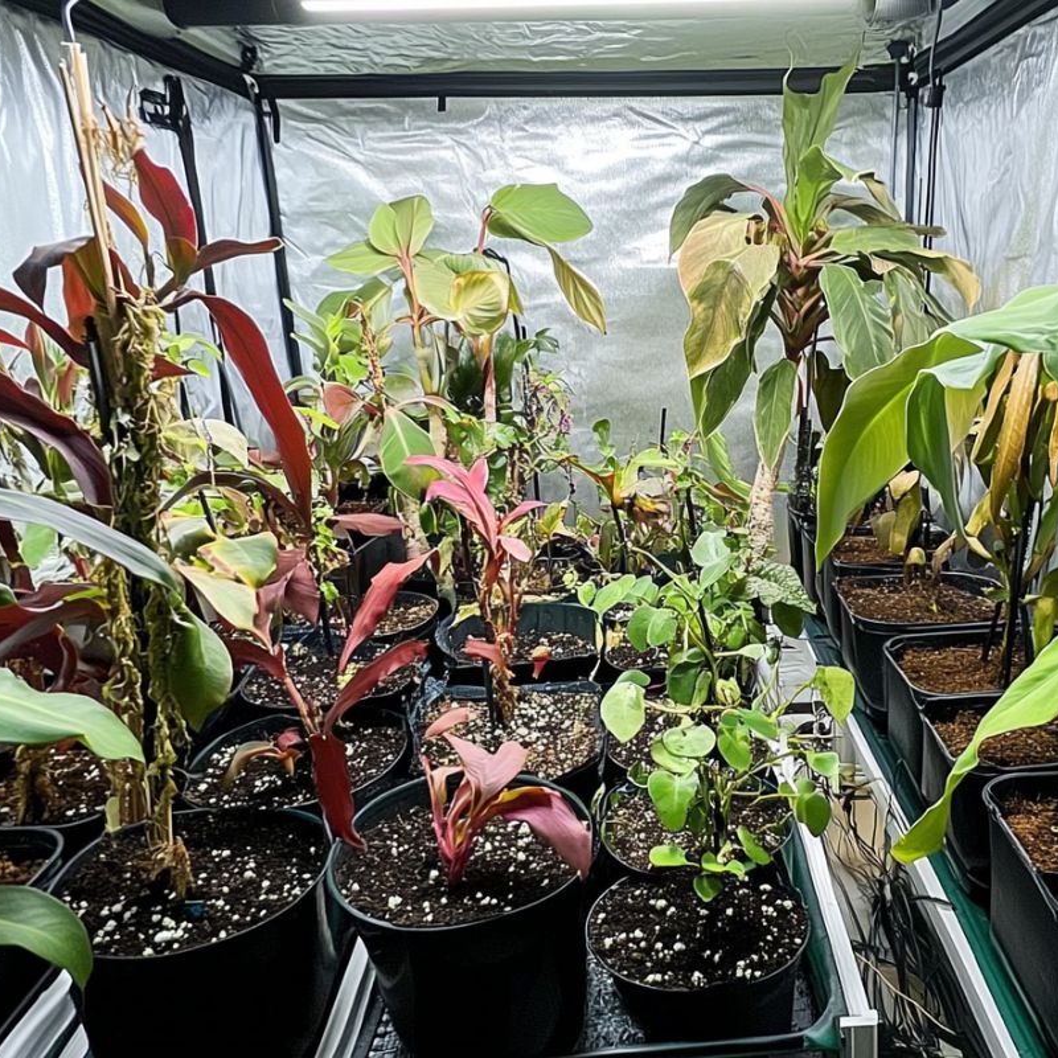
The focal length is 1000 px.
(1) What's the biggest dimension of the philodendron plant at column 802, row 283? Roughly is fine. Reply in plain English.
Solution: Somewhere around 68 centimeters.
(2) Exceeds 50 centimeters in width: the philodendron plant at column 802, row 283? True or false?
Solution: false
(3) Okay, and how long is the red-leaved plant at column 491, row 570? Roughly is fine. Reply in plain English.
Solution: It's 30 centimeters long.
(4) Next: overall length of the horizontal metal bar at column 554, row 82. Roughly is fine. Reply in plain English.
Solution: My estimate is 123 centimeters.
